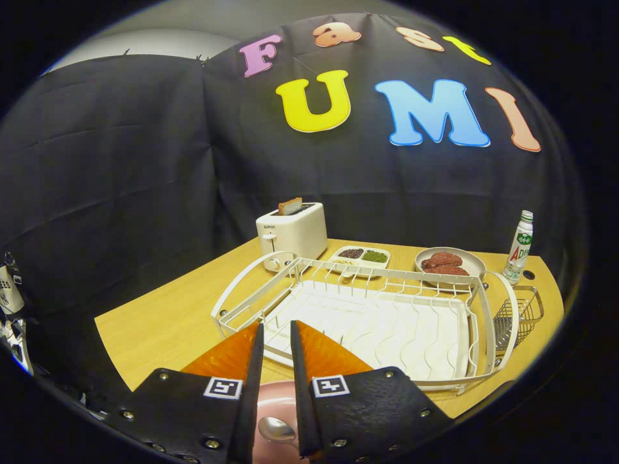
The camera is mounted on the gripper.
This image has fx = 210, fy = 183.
Q: Depth ordering question: the spot at (371, 135) in front of the white toaster relative to the camera? Answer yes or no. Write "NOT_FOUND" for anything that's not in the picture.
A: No.
Q: Find the desk. Give the pixel, then the depth in mm. Write "NOT_FOUND" for anything that's not in the picture.
A: (162, 329), 314 mm
Q: Point to the white dish rack, then give the depth in mm. Write "NOT_FOUND" for anything that's not in the picture.
A: (374, 322), 328 mm
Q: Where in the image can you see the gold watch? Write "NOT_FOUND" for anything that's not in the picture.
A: NOT_FOUND
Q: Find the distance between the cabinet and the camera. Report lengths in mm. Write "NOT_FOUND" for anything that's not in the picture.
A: NOT_FOUND
Q: The spot at (389, 185) — depth? Report lengths in mm.
A: The depth is 673 mm.
